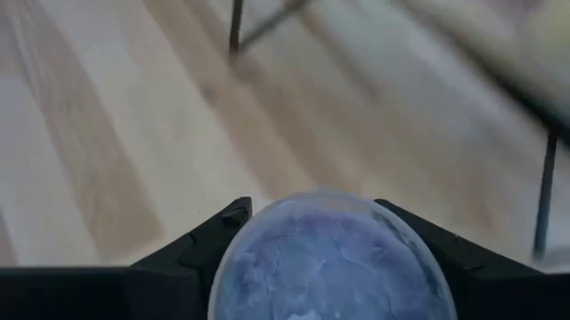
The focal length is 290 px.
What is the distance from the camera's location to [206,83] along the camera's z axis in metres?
0.31

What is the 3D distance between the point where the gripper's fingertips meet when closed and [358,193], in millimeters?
189

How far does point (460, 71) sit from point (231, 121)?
34.3 cm

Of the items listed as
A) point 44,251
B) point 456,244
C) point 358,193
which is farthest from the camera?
point 358,193

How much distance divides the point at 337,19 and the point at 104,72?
1.004 feet

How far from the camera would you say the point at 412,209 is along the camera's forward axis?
293mm

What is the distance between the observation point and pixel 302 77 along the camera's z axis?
0.34 meters

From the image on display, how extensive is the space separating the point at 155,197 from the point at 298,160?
13.5 centimetres

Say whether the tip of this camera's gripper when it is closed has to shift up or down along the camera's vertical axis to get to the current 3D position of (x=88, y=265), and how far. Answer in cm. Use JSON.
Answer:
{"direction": "down", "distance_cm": 6.1}

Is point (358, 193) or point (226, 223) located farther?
point (358, 193)

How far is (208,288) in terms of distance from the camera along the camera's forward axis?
6.5cm

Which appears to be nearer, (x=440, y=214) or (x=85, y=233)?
(x=85, y=233)

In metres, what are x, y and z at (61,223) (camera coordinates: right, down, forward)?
(-0.171, 0.048, 0.219)

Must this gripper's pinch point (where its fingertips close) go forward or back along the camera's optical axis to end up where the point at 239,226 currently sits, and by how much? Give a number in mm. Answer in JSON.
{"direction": "back", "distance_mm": 26}

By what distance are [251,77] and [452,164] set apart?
251 millimetres

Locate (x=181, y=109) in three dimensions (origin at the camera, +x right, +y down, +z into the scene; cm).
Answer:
(-10.4, -5.0, 28.9)

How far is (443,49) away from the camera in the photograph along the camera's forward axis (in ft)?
1.42

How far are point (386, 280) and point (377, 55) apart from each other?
1.238 feet

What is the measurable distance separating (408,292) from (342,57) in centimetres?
35.1

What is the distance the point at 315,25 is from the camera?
0.40m

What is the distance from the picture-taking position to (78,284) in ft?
0.12

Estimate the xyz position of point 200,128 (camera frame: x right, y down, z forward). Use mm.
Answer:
(-83, -31, 283)

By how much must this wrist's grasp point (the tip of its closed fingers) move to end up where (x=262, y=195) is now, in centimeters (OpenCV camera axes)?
(-3.2, 1.3, 15.5)

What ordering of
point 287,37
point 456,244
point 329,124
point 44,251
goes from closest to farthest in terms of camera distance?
1. point 456,244
2. point 44,251
3. point 329,124
4. point 287,37

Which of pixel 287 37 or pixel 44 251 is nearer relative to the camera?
pixel 44 251

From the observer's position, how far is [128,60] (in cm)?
30.4

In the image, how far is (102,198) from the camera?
234 millimetres
